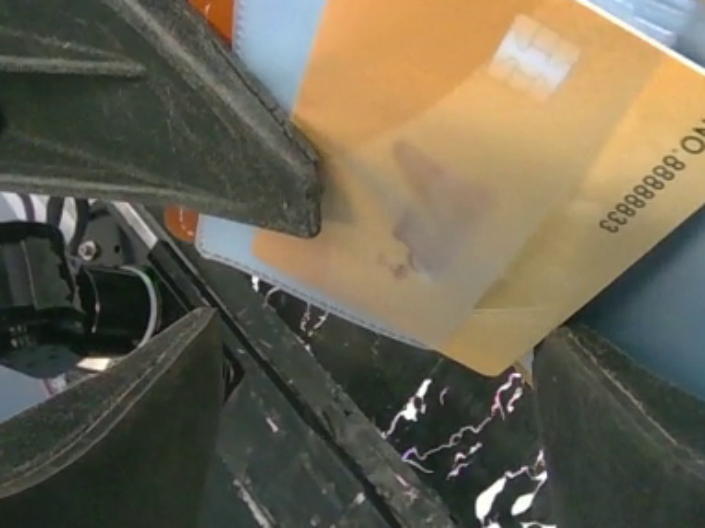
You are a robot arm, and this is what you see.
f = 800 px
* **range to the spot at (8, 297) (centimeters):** 45.5
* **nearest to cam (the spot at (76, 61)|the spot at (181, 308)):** spot at (76, 61)
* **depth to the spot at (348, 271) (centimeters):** 13.7
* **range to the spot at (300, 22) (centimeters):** 10.7
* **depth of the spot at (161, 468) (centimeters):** 10.7
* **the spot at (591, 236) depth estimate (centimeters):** 10.3
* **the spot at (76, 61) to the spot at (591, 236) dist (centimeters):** 8.5
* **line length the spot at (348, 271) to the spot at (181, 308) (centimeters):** 43.1
